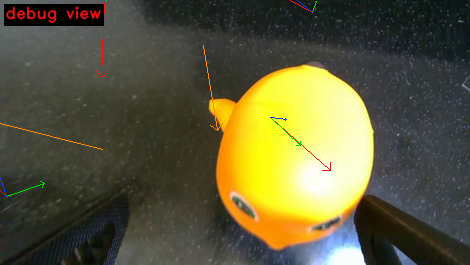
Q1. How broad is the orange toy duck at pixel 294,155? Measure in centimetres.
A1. 5.7

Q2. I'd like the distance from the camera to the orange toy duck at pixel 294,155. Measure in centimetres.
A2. 7.3

